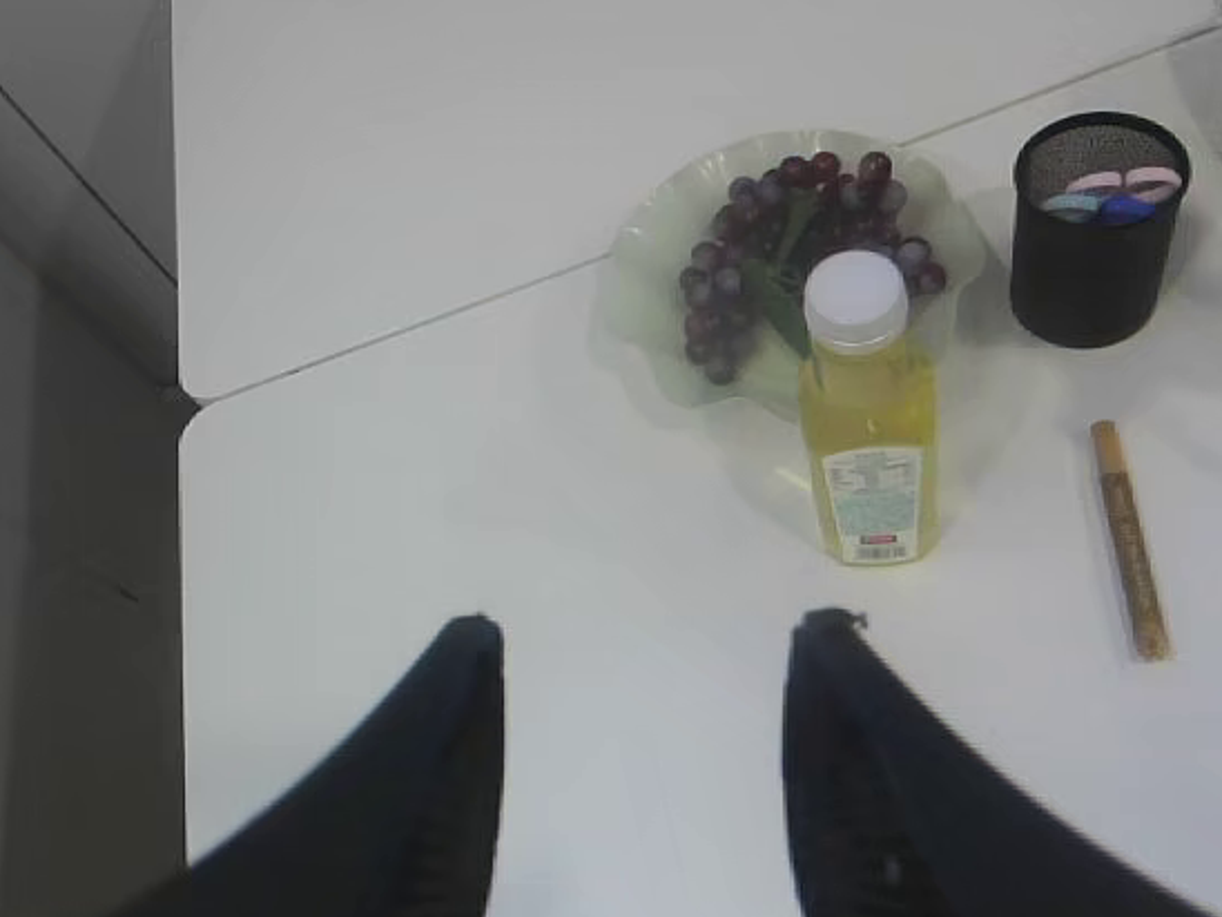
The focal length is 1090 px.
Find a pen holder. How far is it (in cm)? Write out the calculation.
Position in the image: (1082, 275)
Edges: (1096, 347), (1104, 111)
Apparent span = √((1104 − 1096)² + (347 − 111)²) = 236 px
Actual span ≈ 12.9 cm
Depth = focal length × actual span / apparent span = 1090 × 12.9 / 236 = 59.6 cm
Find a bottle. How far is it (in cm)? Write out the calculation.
Position in the image: (870, 382)
Edges: (801, 409), (935, 409)
Apparent span = 935 − 801 = 134 px
Actual span ≈ 5.7 cm
Depth = focal length × actual span / apparent span = 1090 × 5.7 / 134 = 46.4 cm
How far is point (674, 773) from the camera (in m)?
0.551
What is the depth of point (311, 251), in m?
0.826
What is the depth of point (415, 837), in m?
0.081
